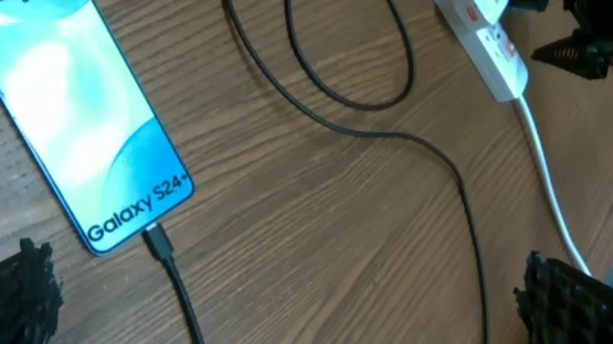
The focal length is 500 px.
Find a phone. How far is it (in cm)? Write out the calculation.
Location: (40, 38)
Endpoints: (24, 138), (135, 74)
Size in pixels = √((135 − 24)² + (138 − 74)²) = 128 px
Real size ≈ 7.4 cm
Distance = focal length × real size ÷ size in pixels = 500 × 7.4 ÷ 128 = 28.9 cm
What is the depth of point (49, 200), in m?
0.280
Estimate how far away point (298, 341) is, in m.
0.358
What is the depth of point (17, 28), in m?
0.282
